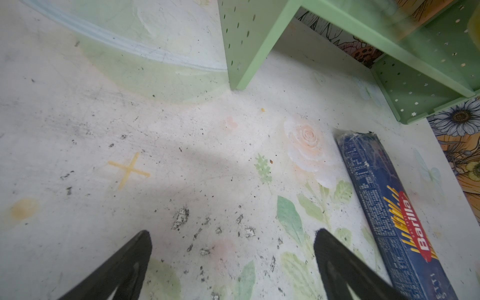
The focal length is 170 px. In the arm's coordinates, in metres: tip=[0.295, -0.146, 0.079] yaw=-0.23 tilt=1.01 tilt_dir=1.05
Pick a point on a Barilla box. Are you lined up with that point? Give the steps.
Barilla box: at (415, 271)
Where the gripper would land if lowered vertically: (200, 240)
Gap right in the picture ≈ 0.262 m
Gap up in the picture ≈ -0.033 m
Picture right, in the arm's axes = (cos(yaw), sin(yaw)) = (cos(-0.23), sin(-0.23)) = (0.974, -0.228)
Picture up, in the arm's axes = (-sin(yaw), cos(yaw)) = (0.228, 0.974)
Move = gap right · picture right + gap up · picture up = 0.262 · (0.974, -0.228) + (-0.033) · (0.228, 0.974) = (0.248, -0.092) m
New position = tip + move = (0.295, -0.146) + (0.248, -0.092) = (0.543, -0.238) m
Length of the move = √(0.248² + (-0.092)²) = 0.265 m
Lined up (within 0.02 m)? 0.265 ≥ 0.02, so no
